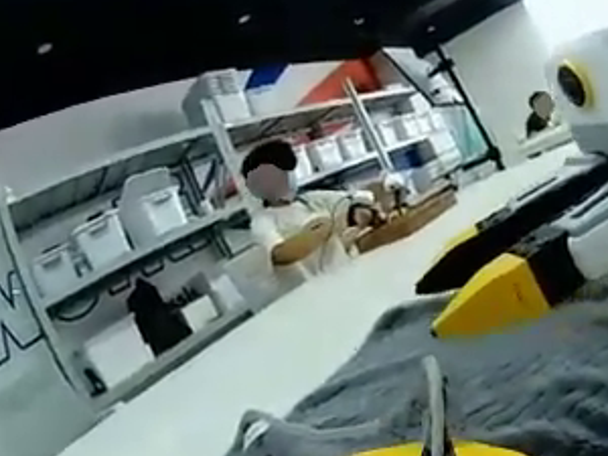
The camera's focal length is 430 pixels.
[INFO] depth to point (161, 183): 8 feet
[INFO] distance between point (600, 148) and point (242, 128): 10 feet
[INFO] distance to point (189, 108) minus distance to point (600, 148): 10 feet
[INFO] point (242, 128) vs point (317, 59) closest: point (242, 128)
